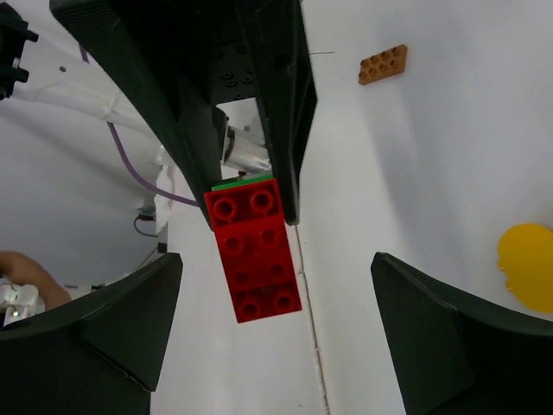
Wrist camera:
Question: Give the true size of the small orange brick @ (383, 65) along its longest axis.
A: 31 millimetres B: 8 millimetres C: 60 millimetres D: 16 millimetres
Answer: C

